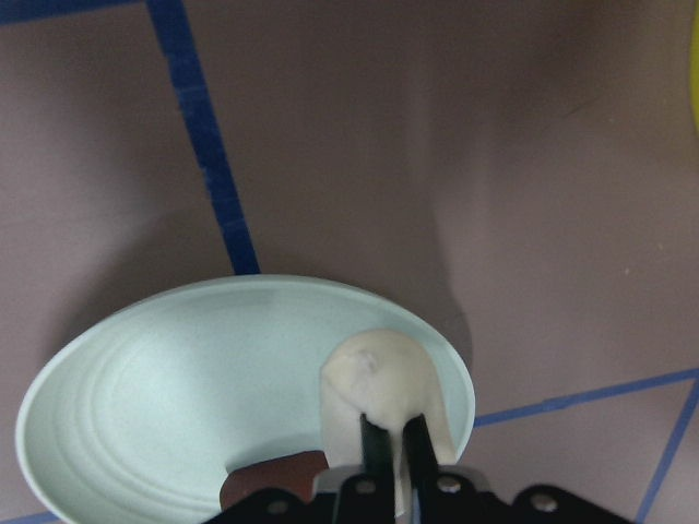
In the depth comparison of the bun at 377,377 and the spot at 619,217, the closer one is the bun at 377,377.
In the depth comparison of the spot at 157,407 and the spot at 68,42, the closer one is the spot at 68,42.
In the depth comparison of the spot at 146,282 and the spot at 402,393, the closer one is the spot at 402,393.
In the depth comparison of the spot at 169,350 and the spot at 345,108, the closer one is the spot at 345,108.
A straight line from the spot at 169,350 to the bun at 377,377 would be 9.6 centimetres long.
As the crow flies, the spot at 68,42 to the spot at 402,393 is 14.3 centimetres.
In the real scene, the spot at 157,407 and the spot at 146,282 are separated by 7.1 centimetres, point to point.
